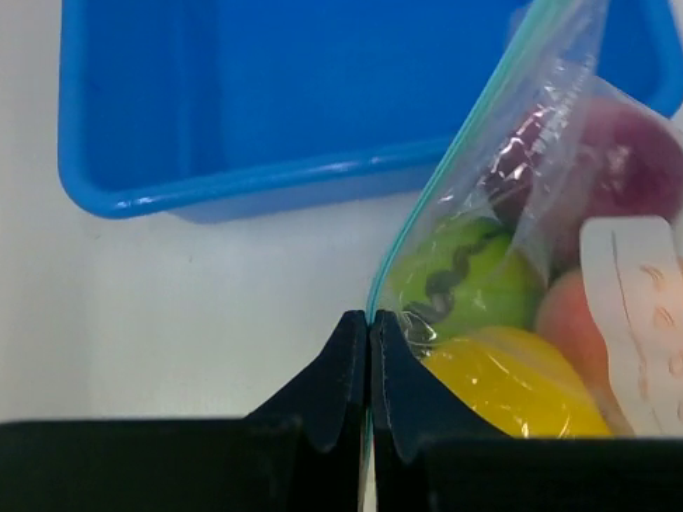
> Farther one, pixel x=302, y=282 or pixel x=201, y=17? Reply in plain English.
Of pixel x=302, y=282 and pixel x=201, y=17, the camera is farther from pixel x=201, y=17.
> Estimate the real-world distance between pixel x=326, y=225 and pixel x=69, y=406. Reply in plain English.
The distance separating pixel x=326, y=225 and pixel x=69, y=406 is roughly 250 millimeters.
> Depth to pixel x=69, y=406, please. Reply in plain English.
Judging by eye, pixel x=69, y=406 is 443 millimeters from the camera.
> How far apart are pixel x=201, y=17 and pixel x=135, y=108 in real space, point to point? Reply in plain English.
Pixel x=135, y=108 lies at a distance from pixel x=201, y=17 of about 144 millimeters.
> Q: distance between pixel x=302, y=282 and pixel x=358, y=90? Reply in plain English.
The actual distance between pixel x=302, y=282 and pixel x=358, y=90 is close to 173 millimeters.
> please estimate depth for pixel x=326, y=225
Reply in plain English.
Relative to the camera, pixel x=326, y=225 sits at a depth of 450 millimeters.
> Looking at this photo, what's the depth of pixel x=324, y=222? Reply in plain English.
The estimated depth of pixel x=324, y=222 from the camera is 451 millimeters.
